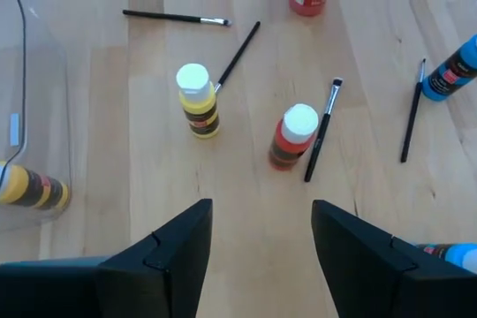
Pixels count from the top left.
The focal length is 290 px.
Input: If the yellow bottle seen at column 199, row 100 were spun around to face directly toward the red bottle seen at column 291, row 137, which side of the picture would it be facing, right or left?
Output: Right.
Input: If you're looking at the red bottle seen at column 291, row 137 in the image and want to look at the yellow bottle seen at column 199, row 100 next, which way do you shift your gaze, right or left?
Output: Left.
